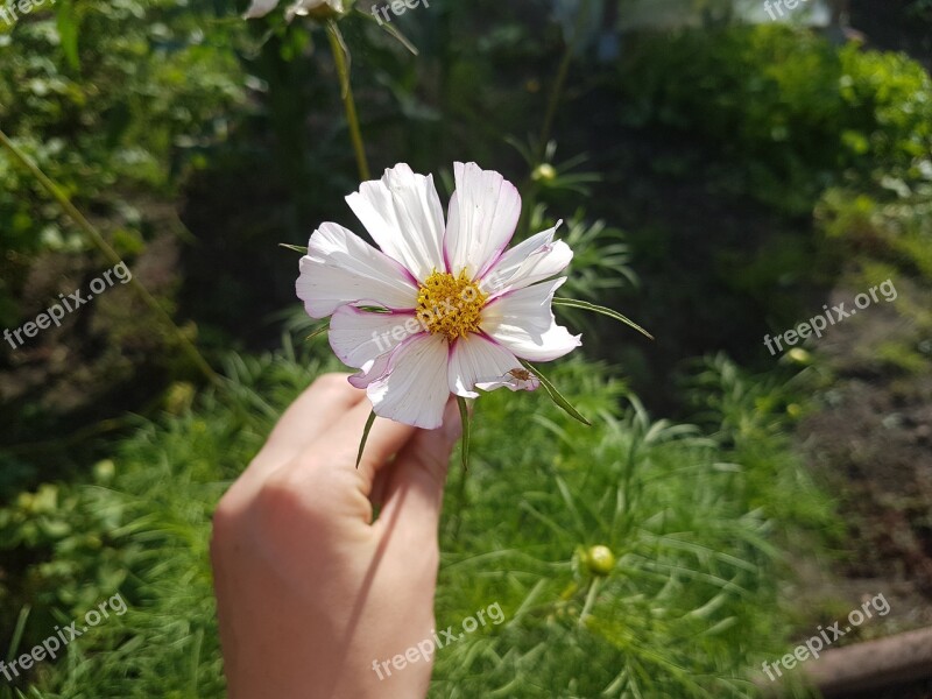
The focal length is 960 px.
Not the length, the width: how wide is the flower near 436,291 (meters)? -> 0.07 m
I want to know how far the flower near 436,291 is from the white petal near 403,218. Give it in meters. -> 0.02 m
From this photo, how wide is the white petal near 403,218 (meters)? -> 0.02 m
i wonder if the flower disc florets near 450,304 is wider than 0.03 m
Return a boolean. -> False
Tell me the distance between the camera and the flower disc florets near 450,304. Give it in meters. -> 0.23 m
Give me the depth of the flower near 436,291. Give it in meters. -> 0.23 m
